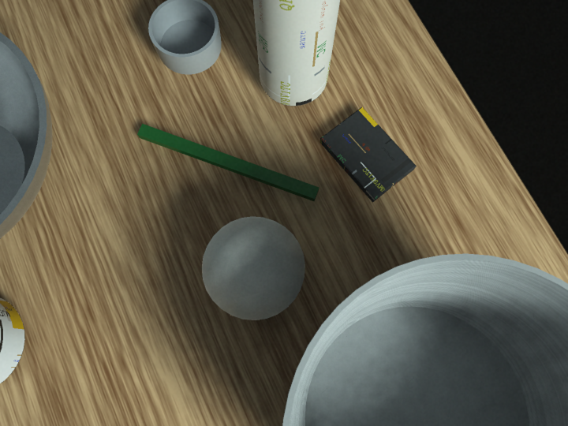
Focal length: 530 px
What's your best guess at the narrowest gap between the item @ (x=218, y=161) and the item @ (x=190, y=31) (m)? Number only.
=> 0.051
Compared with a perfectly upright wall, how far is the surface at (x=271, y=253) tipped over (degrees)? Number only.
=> 67
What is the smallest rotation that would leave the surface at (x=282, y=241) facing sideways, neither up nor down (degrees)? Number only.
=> 47
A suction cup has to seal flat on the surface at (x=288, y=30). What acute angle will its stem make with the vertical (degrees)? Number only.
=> 90
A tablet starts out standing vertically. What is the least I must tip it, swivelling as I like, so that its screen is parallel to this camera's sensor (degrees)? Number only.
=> 75
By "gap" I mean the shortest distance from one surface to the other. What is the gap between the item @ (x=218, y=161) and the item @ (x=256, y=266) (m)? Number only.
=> 0.038
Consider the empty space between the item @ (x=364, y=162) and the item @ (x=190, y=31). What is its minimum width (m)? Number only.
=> 0.106
